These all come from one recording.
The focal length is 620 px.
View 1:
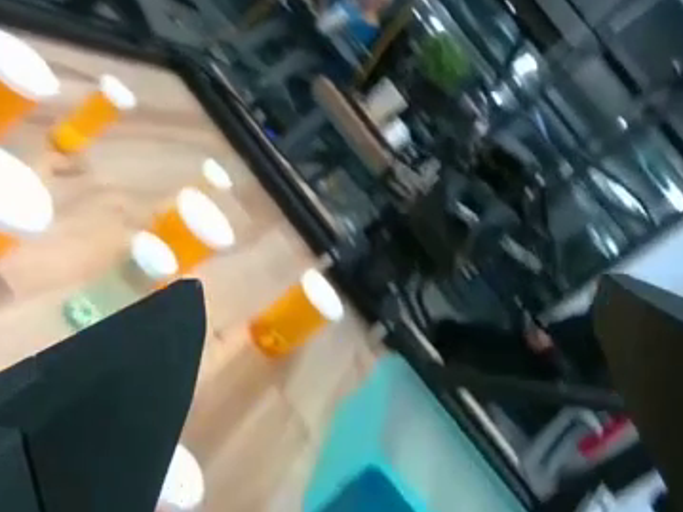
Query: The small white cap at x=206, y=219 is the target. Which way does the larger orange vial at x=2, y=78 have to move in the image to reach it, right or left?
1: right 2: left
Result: 1
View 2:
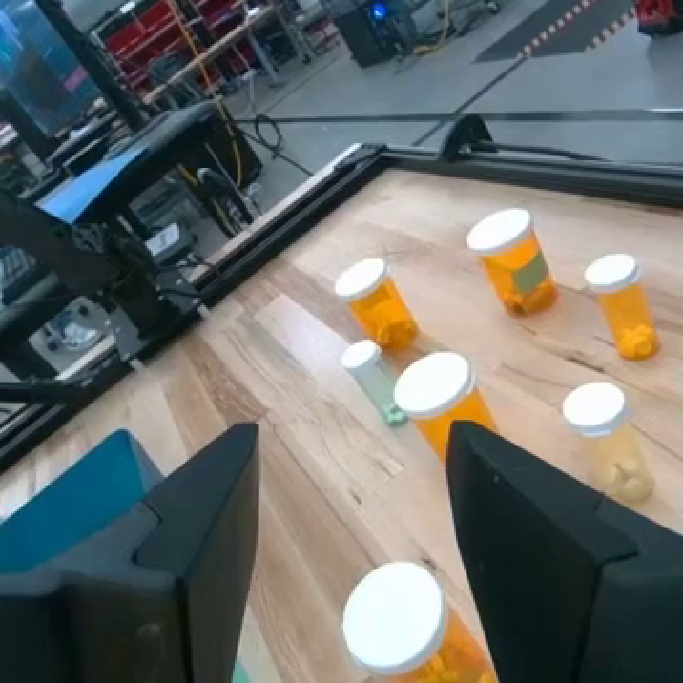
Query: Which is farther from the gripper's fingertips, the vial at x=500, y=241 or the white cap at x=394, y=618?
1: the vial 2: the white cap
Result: 1
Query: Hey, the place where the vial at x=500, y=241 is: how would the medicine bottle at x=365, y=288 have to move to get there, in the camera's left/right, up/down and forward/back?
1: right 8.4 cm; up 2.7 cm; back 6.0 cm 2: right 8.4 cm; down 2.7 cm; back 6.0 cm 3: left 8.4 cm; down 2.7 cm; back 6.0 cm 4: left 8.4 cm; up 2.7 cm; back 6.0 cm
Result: 1
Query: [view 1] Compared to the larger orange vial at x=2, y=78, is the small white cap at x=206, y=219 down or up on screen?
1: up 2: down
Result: 2
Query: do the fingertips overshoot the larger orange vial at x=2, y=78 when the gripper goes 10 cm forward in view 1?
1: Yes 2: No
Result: 2
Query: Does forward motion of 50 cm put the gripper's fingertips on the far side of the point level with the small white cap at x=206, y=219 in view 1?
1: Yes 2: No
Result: 1
